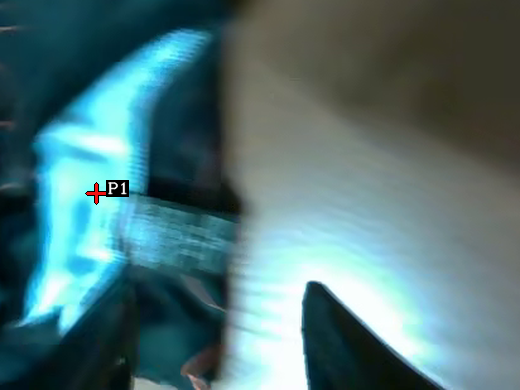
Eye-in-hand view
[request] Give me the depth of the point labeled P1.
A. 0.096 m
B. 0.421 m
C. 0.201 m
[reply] C.
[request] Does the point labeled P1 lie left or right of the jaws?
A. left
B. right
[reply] A.
